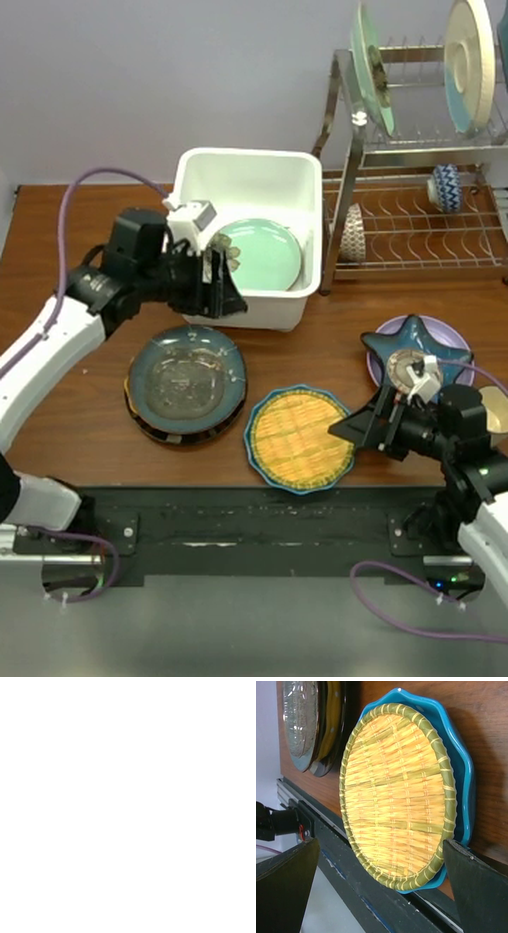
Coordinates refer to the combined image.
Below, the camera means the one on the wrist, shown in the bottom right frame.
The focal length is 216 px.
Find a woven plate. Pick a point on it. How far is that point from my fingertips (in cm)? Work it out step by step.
Where the fingertips would meet: pixel (379, 841), depth ≈ 14.9 cm
Woven plate: pixel (397, 795), depth ≈ 21.5 cm
Forward = object depth - fingertip depth = 21.5 - 14.9 = 6.6 cm
Right of the fingertips ≈ 1.6 cm
Down from the fingertips ≈ -3.7 cm
Distance = √(forward² + right² + down²) = √(6.6² + 1.6² + (-3.7)²) = 7.7 cm
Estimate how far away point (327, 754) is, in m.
0.34
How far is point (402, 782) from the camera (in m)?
0.20
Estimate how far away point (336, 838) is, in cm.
39.3
